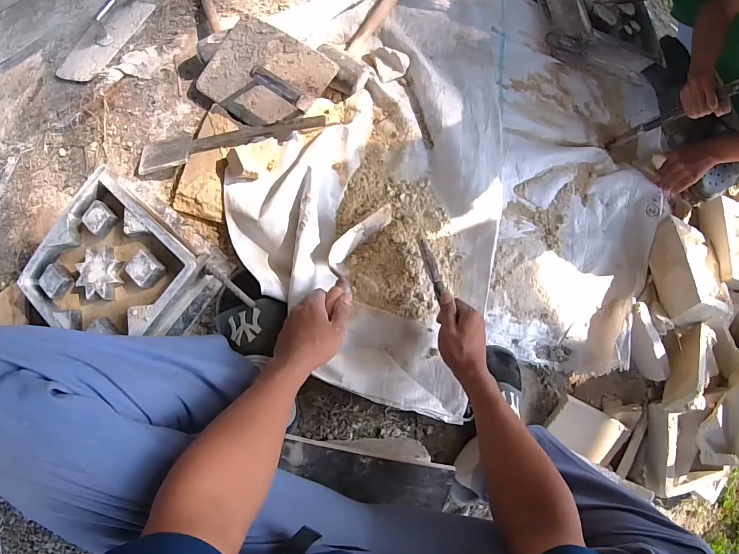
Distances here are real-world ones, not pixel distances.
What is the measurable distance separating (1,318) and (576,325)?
1.075 meters

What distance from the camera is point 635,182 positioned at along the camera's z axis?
2.421 feet

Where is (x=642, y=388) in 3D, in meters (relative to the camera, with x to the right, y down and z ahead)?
(0.607, 0.224, 0.738)

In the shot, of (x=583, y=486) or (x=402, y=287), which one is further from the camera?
(x=402, y=287)

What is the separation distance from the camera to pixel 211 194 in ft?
2.055

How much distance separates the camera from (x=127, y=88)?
63.2 cm

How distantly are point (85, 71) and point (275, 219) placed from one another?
545mm

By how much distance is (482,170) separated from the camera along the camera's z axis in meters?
0.684

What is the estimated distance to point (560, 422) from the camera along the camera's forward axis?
2.225 ft

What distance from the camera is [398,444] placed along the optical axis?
609mm

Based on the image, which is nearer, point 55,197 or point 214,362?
point 214,362

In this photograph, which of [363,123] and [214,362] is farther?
[363,123]

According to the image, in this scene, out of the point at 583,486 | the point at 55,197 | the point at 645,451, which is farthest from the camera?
the point at 645,451

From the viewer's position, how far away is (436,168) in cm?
70.3

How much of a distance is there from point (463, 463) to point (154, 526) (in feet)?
1.696

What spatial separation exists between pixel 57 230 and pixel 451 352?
603mm

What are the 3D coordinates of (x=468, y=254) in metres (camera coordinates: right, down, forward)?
(0.169, -0.039, 0.695)

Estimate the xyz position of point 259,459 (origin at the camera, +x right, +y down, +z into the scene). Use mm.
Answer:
(-101, 169, 347)

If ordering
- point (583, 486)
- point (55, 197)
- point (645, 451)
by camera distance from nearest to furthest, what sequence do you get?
1. point (583, 486)
2. point (55, 197)
3. point (645, 451)

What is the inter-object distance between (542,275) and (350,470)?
18.55 inches

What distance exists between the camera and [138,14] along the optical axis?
0.646 meters

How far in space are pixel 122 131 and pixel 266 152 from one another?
0.971 feet

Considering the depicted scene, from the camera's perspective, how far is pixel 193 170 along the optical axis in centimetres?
62.3
